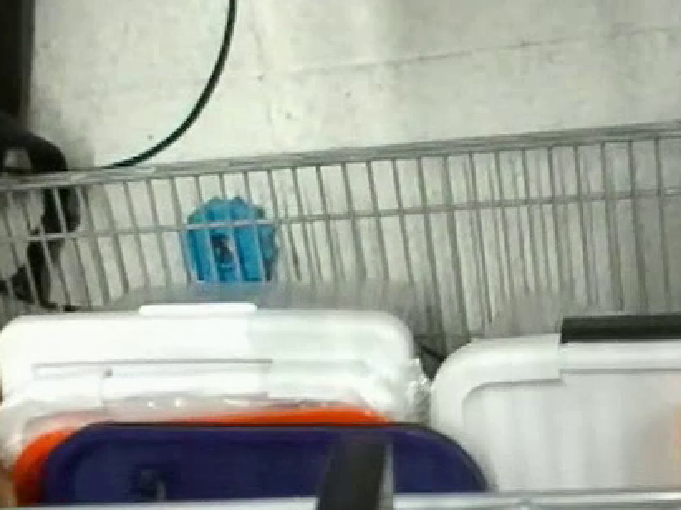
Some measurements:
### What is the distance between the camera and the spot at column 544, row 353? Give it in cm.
Around 76.5 cm.

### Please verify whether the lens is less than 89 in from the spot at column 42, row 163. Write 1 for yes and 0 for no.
1

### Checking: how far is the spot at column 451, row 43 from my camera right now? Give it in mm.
Approximately 1019 mm.

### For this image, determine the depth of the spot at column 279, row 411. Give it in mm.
It's about 803 mm away.

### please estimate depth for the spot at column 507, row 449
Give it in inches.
Maybe 30.9 in.

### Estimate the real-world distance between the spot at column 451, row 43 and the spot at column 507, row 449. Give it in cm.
~38.2 cm

